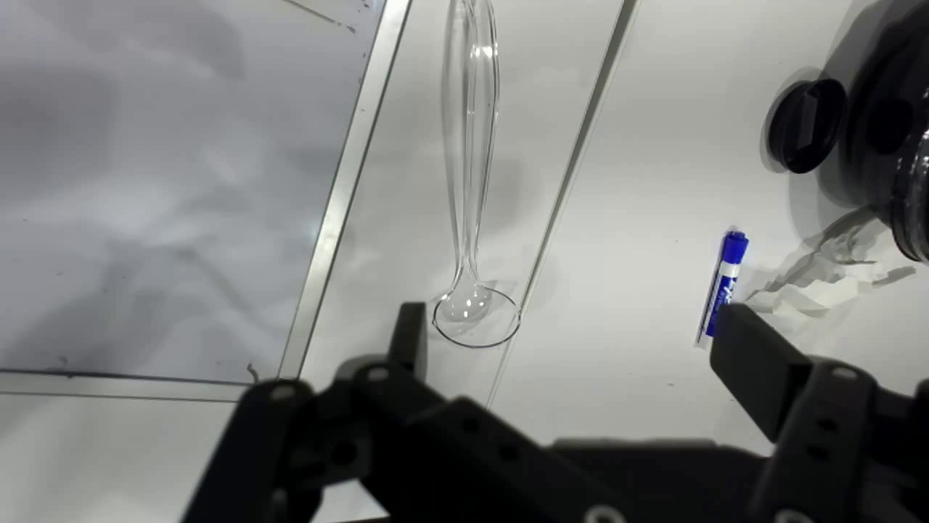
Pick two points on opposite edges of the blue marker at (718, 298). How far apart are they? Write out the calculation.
Physical size ≈ 11.2 cm
Edges: (706, 340), (739, 231)
Apparent size = sqrt((739 - 706)^2 + (340 - 231)^2) = 114 px
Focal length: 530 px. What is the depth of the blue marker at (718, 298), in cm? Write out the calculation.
Distance = focal length * physical size / apparent size = 530 * 11.2 / 114 = 52.1 cm
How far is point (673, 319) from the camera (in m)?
0.502
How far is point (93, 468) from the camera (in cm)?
30.1
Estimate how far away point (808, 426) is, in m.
0.092
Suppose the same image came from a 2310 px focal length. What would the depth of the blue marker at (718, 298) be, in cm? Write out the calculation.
Distance = focal length * physical size / apparent size = 2310 * 11.2 / 114 = 226.9 cm
